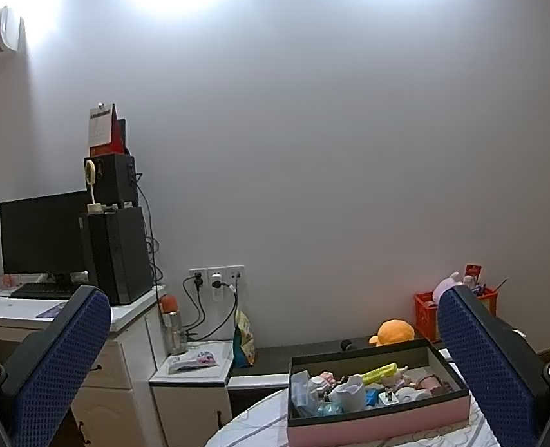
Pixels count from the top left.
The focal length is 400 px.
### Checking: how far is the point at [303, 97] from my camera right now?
167 centimetres.

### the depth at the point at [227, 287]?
172 centimetres.

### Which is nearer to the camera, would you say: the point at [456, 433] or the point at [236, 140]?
The point at [456, 433].

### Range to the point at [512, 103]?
162 centimetres.

